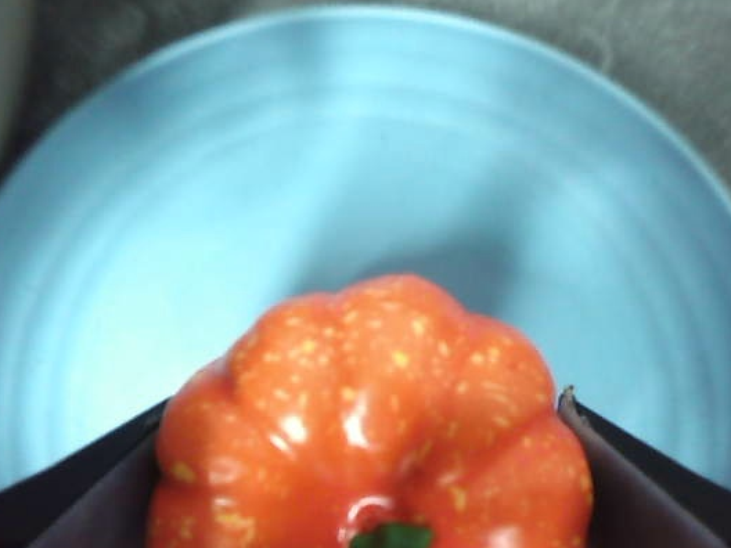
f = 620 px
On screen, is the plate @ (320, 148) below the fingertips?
no

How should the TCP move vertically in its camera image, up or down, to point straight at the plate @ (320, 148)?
up

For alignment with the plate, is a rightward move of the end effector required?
no

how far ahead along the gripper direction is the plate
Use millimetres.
52

